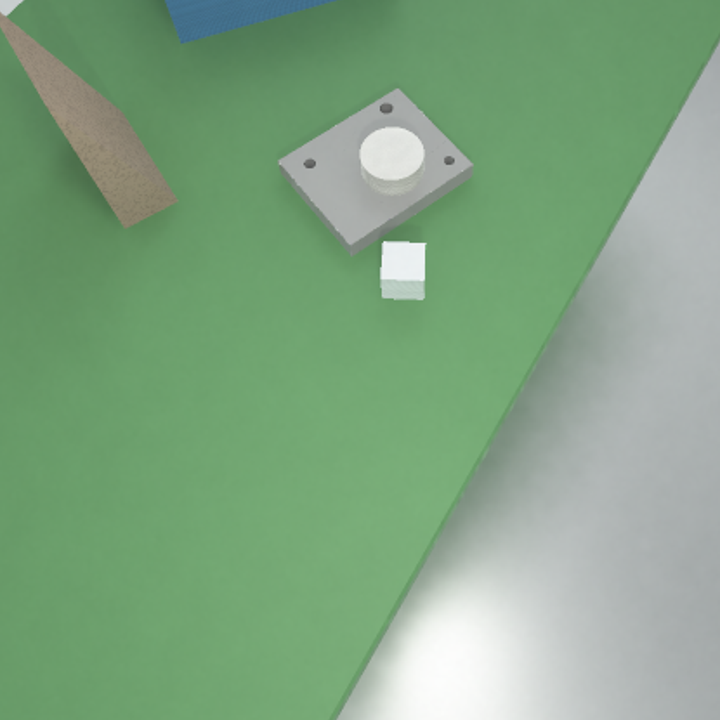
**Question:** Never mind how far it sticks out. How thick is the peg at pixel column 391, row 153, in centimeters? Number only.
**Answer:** 4.5

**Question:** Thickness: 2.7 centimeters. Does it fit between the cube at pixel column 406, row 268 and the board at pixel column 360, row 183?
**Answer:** no

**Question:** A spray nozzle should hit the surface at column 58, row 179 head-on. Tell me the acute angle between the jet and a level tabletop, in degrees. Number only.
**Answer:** 90

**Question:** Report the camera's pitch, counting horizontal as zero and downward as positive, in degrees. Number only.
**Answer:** 68

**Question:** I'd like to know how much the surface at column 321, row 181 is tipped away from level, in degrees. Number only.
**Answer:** 0

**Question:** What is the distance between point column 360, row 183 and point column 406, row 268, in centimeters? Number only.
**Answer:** 8.5

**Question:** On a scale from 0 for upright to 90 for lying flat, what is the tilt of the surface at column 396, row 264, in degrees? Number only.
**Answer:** 90

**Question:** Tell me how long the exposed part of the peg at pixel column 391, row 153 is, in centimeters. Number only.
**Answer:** 1.9

